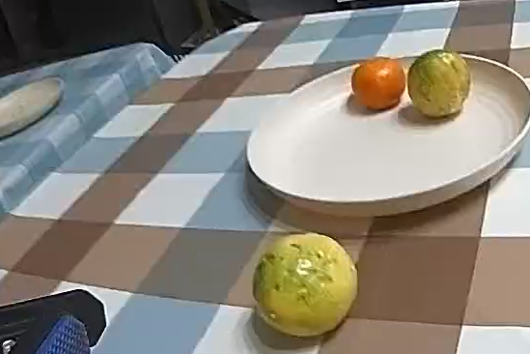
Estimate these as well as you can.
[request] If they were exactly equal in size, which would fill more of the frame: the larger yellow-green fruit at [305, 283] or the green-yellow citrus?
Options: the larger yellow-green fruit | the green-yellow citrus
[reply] the larger yellow-green fruit
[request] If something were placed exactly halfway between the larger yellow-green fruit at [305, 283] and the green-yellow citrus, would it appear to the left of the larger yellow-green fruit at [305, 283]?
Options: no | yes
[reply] no
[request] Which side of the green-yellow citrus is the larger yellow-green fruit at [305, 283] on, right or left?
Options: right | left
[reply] left
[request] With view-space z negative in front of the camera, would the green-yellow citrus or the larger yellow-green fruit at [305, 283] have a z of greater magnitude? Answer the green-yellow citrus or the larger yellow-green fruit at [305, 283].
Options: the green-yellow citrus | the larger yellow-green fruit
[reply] the green-yellow citrus
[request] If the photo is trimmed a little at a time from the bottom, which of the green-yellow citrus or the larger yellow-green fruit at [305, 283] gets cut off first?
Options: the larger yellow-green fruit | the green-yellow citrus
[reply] the larger yellow-green fruit
